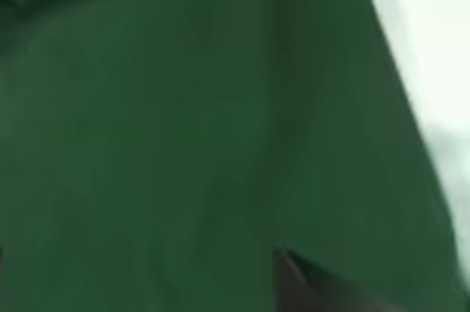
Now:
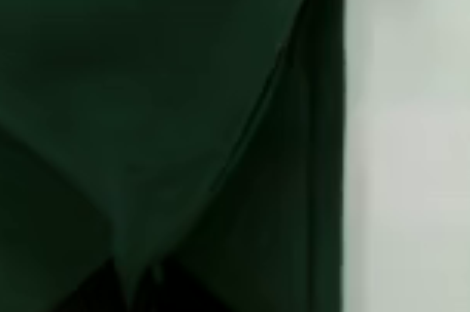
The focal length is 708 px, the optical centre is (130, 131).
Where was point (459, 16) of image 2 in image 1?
out of view
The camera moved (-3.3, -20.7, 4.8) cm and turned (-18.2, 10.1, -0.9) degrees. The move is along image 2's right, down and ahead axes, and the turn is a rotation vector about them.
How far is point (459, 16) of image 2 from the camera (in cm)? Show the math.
Same point in image 1: out of view, so can't triangulate
Depth by eye ≈ 19.6 cm
